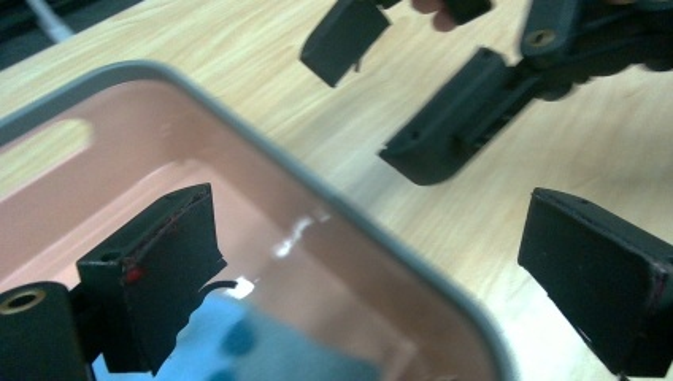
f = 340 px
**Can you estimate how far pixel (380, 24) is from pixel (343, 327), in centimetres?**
about 16.6cm

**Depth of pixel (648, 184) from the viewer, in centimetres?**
about 25.9cm

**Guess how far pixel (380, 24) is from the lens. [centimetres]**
about 15.0cm

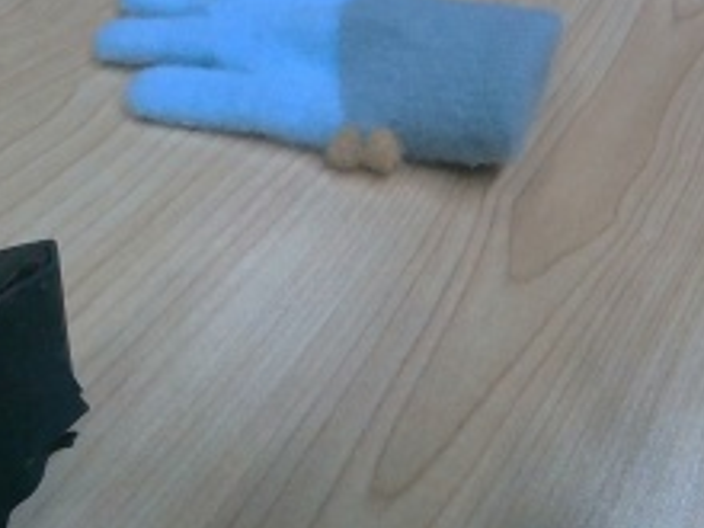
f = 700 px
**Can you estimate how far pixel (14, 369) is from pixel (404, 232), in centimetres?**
about 10.0cm

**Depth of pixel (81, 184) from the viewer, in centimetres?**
about 16.7cm

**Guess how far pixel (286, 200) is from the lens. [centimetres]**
about 16.6cm

